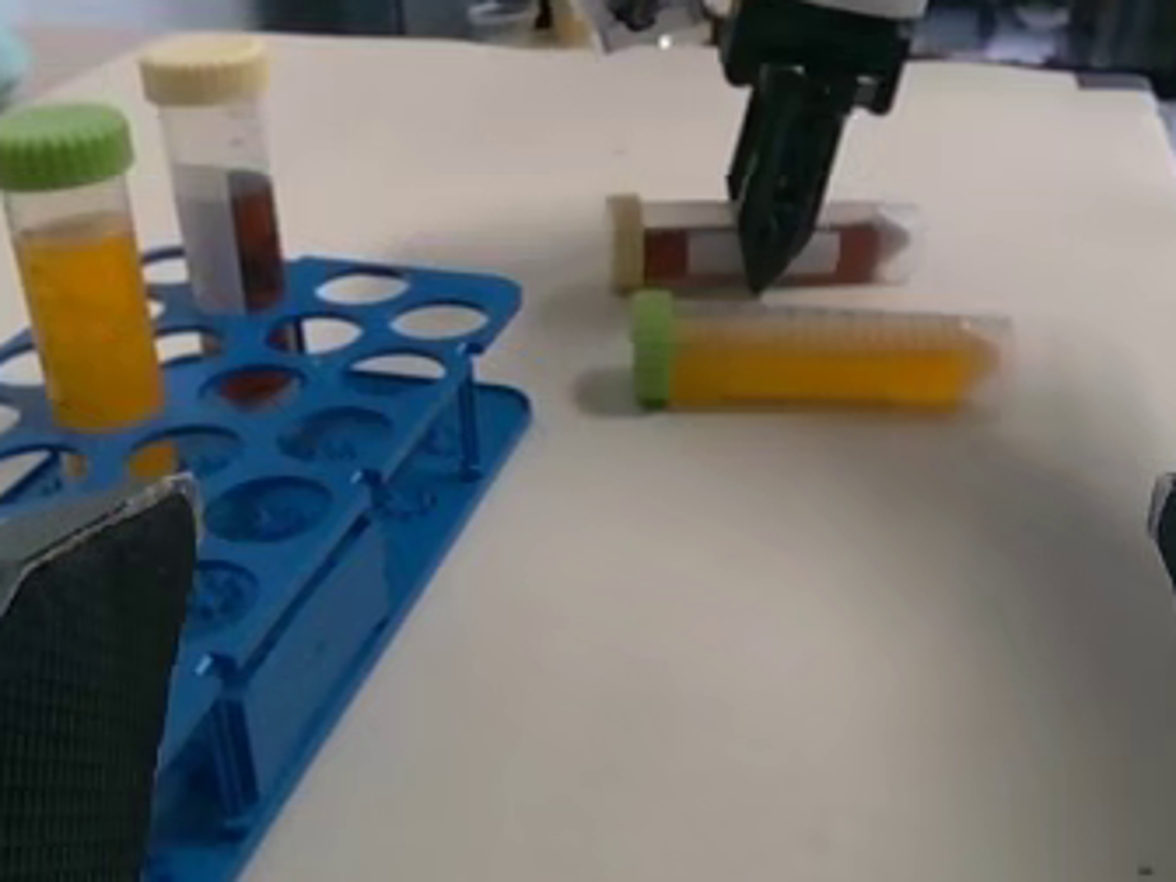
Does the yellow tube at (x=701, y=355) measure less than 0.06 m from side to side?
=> Yes
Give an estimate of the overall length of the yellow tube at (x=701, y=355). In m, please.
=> Approximately 0.114 m
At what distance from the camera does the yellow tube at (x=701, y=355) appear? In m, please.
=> Approximately 0.428 m
